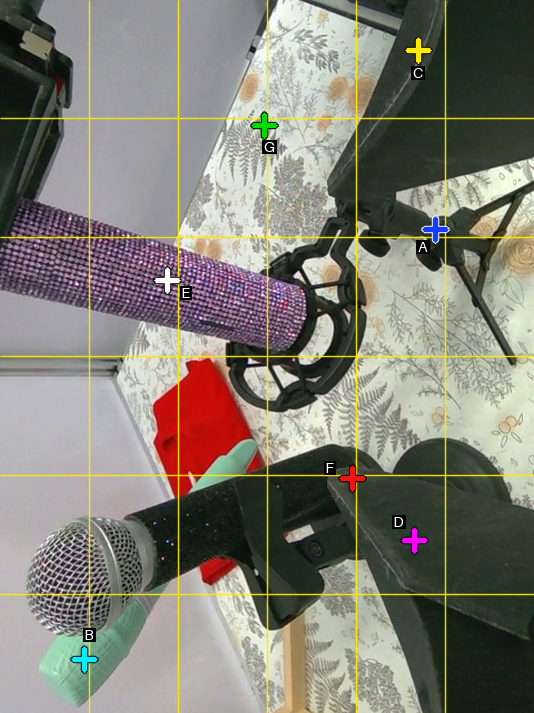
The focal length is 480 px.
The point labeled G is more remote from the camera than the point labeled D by 52.7 cm.
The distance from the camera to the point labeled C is 7.2 cm.
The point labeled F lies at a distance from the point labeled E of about 12.1 cm.
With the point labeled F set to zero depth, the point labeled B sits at 16.6 cm.
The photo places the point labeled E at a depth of 21.1 cm.
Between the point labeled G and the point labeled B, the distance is 60.3 cm.
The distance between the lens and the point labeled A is 32.3 cm.
